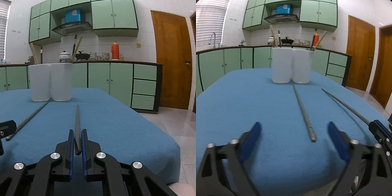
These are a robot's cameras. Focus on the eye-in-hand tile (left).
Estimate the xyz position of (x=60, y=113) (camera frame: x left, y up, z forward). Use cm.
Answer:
(8.5, -3.4, 25.7)

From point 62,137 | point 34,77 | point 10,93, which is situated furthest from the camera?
point 10,93

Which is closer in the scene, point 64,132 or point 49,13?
point 64,132

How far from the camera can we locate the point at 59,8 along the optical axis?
6.109 ft

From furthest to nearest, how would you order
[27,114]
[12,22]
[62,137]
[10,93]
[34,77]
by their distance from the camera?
[12,22] > [10,93] > [34,77] > [27,114] > [62,137]

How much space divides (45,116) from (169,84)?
2520 millimetres

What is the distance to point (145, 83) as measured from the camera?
172.5 cm

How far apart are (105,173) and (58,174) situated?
0.097ft

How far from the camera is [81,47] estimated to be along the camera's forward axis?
7.924 ft

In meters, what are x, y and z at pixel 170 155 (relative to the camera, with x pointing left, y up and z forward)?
(-0.103, -0.075, 0.126)

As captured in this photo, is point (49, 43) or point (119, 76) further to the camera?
point (49, 43)

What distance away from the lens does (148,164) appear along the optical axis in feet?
0.38

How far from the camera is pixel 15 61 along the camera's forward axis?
1917mm

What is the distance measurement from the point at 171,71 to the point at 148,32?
2.941 ft

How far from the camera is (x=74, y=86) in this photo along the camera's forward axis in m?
2.04

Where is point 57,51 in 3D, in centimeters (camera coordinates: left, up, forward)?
(94.4, 113.4, 258.6)

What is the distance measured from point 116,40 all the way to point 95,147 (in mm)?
2470

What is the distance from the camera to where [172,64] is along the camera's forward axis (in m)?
2.02

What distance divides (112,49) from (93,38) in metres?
0.76

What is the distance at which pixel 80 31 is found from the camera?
2.25m

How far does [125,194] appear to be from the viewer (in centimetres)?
4.3

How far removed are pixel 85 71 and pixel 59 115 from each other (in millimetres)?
1760

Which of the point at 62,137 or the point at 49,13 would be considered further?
the point at 49,13
